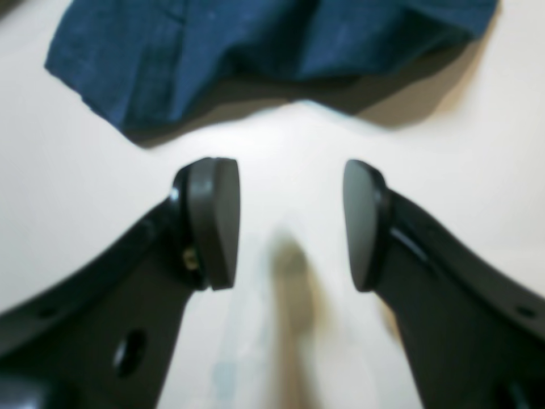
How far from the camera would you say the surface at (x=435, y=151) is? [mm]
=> Roughly 145 millimetres
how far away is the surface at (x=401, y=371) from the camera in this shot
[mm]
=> Roughly 137 millimetres
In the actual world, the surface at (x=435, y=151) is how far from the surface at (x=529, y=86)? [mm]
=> Roughly 55 millimetres
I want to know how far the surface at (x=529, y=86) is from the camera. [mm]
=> Roughly 141 millimetres
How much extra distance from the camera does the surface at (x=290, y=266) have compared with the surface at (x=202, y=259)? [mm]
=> Roughly 62 millimetres
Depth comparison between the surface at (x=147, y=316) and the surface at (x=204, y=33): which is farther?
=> The surface at (x=204, y=33)
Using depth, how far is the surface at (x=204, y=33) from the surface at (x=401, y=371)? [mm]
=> Roughly 177 millimetres
